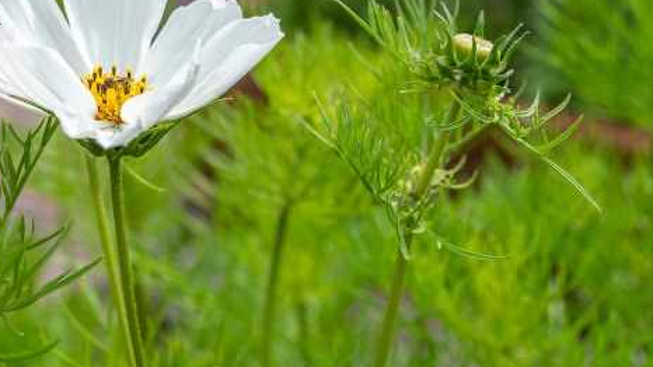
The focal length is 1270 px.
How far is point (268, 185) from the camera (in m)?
0.38
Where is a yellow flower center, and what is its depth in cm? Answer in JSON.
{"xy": [112, 91], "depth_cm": 30.1}
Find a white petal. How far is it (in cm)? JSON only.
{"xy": [114, 6], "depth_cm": 31.1}
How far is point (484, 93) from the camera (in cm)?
28.0
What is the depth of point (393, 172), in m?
0.30
